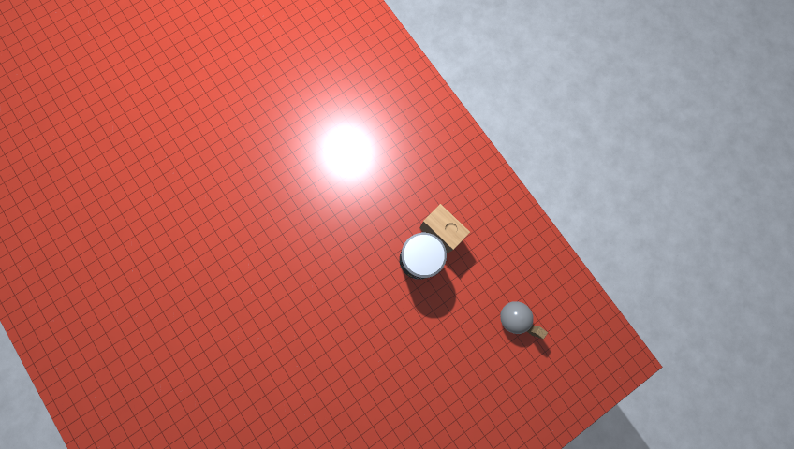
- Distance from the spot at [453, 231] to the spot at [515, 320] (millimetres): 187
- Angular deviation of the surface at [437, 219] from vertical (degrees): 90
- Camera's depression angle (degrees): 80
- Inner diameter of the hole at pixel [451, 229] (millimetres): 22
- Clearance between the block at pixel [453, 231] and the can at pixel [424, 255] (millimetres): 8
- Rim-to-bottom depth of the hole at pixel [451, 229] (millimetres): 4
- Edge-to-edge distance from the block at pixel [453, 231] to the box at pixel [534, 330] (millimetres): 200
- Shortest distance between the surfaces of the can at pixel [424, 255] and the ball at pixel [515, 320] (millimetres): 137
